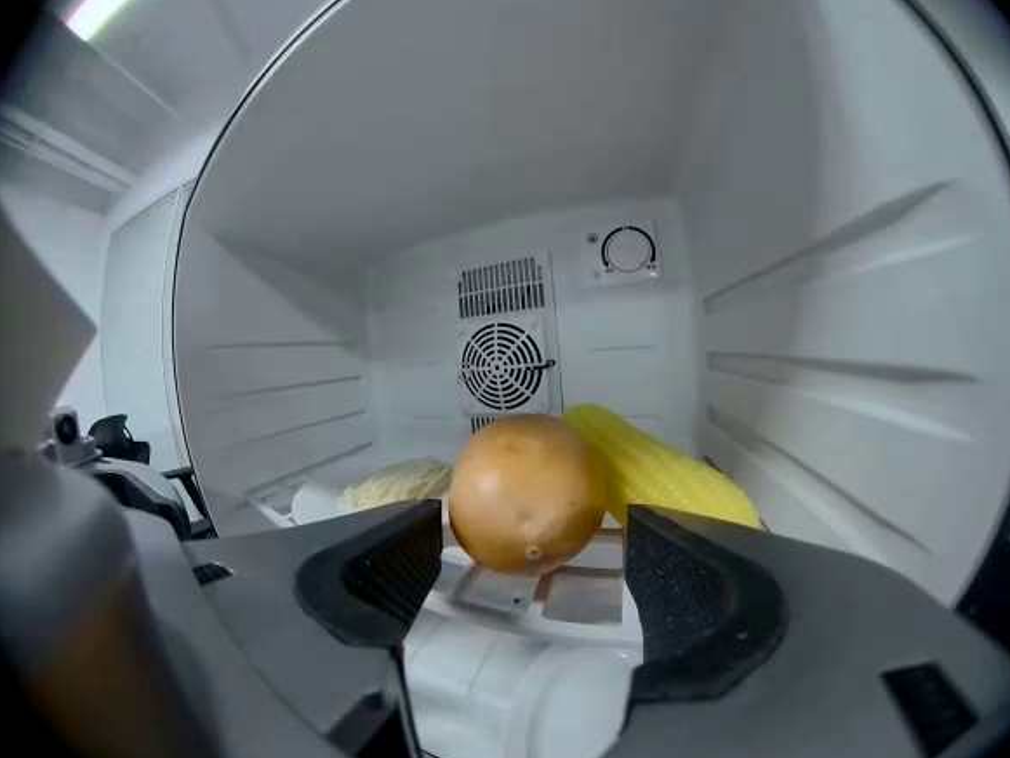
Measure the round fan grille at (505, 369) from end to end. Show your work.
Actual size ≈ 8.1 cm
Edges: (471, 335), (531, 395)
Apparent size = √((531 − 471)² + (395 − 335)²) = 85 px
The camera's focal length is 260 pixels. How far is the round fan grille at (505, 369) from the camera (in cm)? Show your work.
Distance from the camera = focal length × actual size ÷ apparent size = 260 × 8.1 ÷ 85 = 24.8 cm
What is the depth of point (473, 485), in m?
0.09
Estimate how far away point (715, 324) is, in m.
0.15
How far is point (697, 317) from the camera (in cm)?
18.2
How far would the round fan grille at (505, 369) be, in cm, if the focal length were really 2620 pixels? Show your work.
Distance from the camera = focal length × actual size ÷ apparent size = 2620 × 8.1 ÷ 85 = 249.7 cm
